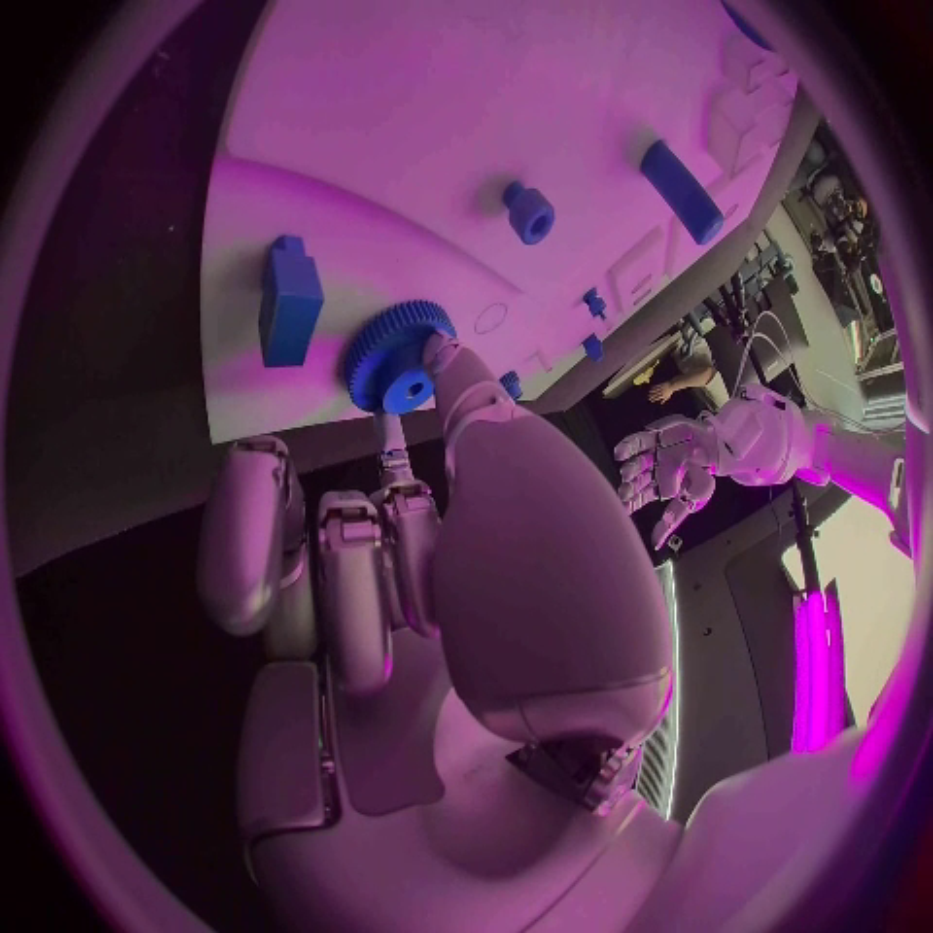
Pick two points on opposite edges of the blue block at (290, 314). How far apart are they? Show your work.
Actual size ≈ 3.0 cm
Endpoints: (285, 366), (298, 238)
Size in pixels = √((298 − 285)² + (366 − 238)²) = 129 px
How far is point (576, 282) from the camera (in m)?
0.158
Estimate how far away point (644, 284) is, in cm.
19.0
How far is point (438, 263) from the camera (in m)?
0.094
